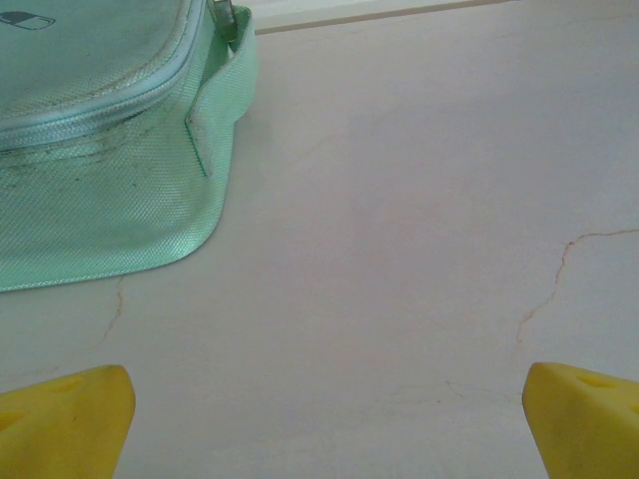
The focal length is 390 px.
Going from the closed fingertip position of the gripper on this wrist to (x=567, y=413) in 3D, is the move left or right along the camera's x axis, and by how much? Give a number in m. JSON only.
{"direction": "right", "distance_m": 0.048}

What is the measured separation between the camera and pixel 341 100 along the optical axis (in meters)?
0.290

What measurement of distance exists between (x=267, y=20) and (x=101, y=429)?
399 millimetres

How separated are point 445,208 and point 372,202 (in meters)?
0.039

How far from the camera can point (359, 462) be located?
136mm

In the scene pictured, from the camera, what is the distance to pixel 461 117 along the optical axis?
0.863 feet

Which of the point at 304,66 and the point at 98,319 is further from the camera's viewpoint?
the point at 304,66

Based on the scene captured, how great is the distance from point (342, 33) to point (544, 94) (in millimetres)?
189

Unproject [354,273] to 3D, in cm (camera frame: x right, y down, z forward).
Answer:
(1.7, 1.7, 18.8)

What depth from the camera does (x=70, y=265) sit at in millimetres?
191

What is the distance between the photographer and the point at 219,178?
21.6 cm

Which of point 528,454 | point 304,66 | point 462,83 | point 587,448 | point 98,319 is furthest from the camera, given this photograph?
point 304,66

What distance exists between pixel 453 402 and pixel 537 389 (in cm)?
6.5

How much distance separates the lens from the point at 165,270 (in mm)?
201

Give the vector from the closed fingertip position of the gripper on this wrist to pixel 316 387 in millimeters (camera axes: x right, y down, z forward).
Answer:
(-3, 24, 61)

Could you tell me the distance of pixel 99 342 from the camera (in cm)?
17.7

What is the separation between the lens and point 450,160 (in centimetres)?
23.5

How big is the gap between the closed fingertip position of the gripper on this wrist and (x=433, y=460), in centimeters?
7.0

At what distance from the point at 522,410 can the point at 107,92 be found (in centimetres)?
19.2

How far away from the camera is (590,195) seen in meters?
0.207

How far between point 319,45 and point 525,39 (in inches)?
6.88

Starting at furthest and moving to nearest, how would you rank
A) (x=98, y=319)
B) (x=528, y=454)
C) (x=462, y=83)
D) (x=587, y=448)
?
(x=462, y=83) → (x=98, y=319) → (x=528, y=454) → (x=587, y=448)

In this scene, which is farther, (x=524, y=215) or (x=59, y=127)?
(x=524, y=215)

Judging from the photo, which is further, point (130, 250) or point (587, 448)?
point (130, 250)

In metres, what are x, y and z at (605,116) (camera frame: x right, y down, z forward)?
(0.183, -0.079, 0.249)

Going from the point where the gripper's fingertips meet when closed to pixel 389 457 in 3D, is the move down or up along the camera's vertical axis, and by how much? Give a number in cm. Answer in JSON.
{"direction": "down", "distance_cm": 4.2}

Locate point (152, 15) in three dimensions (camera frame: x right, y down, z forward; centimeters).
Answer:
(-8.3, -11.1, 19.3)
